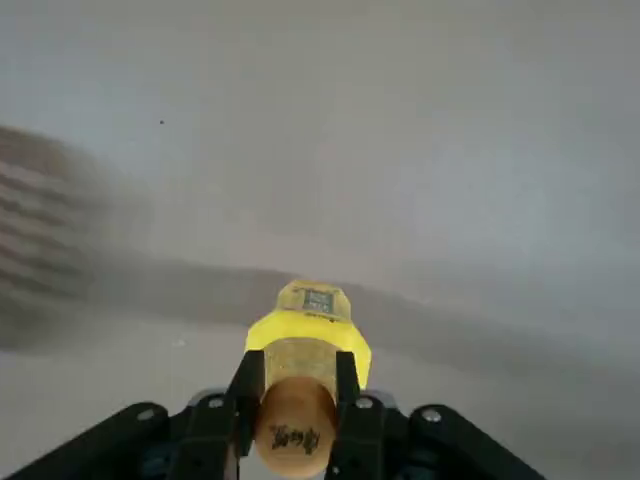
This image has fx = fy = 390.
I want to know how far point (514, 271) is from the camera. Answer in a sentence. The camera is 42.2 cm from point (514, 271).
Is the gap between the camera and point (121, 74) smaller than 20 cm? Write 1 for yes and 0 for no. 0
What depth would a depth sensor at the camera report for point (396, 222)? Answer in a sentence. I'd estimate 40.7 cm.
what is distance of point (48, 336) to the camera
Tell me briefly. Maybe 39.2 cm.
If I drew a straight line from point (514, 271) to point (57, 244), how long would it be? Answer in a sentence. It's about 47.6 cm.
Range to point (57, 244)? Tell me briefly. Roughly 38.4 cm from the viewpoint.
